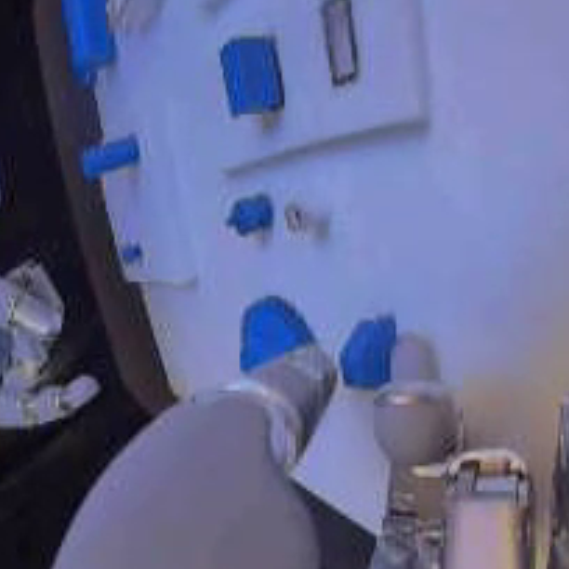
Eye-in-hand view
please estimate depth for point (x=283, y=143)
Tell me briefly.
=> 16 cm from the camera.
please estimate depth for point (x=461, y=310)
Tell me briefly.
=> 13 cm from the camera.
please estimate depth for point (x=118, y=191)
Tell me briefly.
=> 33 cm from the camera.
please estimate depth for point (x=227, y=126)
Tell me briefly.
=> 19 cm from the camera.
please estimate depth for point (x=375, y=322)
Tell me briefly.
=> 15 cm from the camera.
please estimate depth for point (x=489, y=363)
Tell me briefly.
=> 12 cm from the camera.
How far from the camera would you say point (x=450, y=118) is? Tell me briefly.
=> Depth: 11 cm.
